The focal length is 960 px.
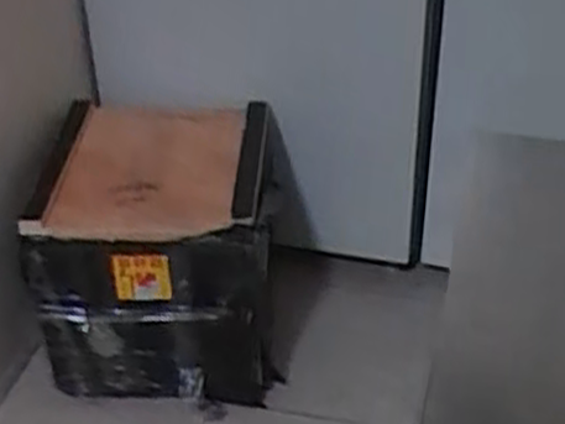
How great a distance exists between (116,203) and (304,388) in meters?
0.513

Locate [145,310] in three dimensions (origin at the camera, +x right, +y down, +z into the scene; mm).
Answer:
(-235, 170, 1648)

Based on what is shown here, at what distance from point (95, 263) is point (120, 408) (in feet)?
0.974

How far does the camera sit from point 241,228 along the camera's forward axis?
1.581 m

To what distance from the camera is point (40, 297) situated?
1.640m

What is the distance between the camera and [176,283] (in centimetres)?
164.7

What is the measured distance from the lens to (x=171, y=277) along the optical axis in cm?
164.1

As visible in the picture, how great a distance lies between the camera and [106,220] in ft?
5.151

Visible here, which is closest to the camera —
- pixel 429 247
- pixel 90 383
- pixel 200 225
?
pixel 200 225

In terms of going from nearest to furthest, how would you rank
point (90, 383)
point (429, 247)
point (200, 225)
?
point (200, 225)
point (90, 383)
point (429, 247)

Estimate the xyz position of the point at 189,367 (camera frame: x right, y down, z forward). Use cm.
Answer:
(-16.5, 27.6, 169.8)

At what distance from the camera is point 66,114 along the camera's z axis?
1.870 m

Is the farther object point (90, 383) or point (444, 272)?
point (444, 272)

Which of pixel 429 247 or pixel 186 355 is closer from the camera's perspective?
pixel 186 355

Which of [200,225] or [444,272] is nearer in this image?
[200,225]

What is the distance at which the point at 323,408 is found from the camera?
69.76 inches

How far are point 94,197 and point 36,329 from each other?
271 mm

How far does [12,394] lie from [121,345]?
224 mm

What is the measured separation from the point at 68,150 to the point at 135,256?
0.345 m

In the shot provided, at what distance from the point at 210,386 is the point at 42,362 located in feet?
0.983

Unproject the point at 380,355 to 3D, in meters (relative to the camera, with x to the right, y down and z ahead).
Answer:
(0.189, 0.278, 1.841)

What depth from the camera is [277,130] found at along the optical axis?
1.969m

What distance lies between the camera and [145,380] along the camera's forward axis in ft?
5.621
